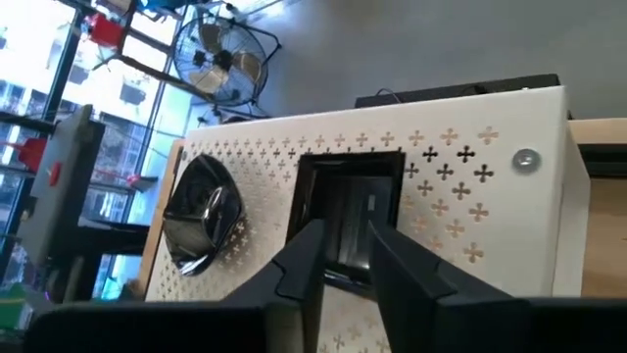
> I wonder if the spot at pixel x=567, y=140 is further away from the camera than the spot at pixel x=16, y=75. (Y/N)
N
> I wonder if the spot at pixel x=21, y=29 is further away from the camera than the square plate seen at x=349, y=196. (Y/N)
Y
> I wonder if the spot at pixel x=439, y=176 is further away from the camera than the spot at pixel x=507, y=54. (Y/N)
N
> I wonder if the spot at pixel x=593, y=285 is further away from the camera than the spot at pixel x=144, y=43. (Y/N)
N
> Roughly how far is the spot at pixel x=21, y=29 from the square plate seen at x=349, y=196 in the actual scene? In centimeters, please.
371.8 cm
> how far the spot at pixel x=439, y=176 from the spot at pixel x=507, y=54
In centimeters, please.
122.8 cm
